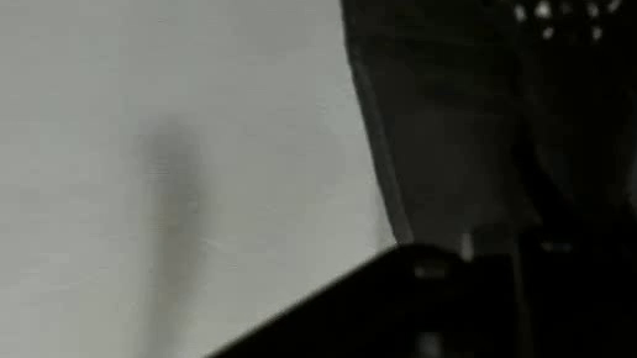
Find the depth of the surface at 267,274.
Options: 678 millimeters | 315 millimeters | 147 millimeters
678 millimeters
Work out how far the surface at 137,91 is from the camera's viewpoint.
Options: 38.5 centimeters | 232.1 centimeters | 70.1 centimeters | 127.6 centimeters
70.1 centimeters
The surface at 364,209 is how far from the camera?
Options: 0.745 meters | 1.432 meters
0.745 meters
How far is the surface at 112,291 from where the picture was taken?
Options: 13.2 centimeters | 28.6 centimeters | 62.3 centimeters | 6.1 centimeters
62.3 centimeters
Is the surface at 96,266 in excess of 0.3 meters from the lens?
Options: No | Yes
Yes
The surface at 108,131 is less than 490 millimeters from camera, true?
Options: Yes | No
No
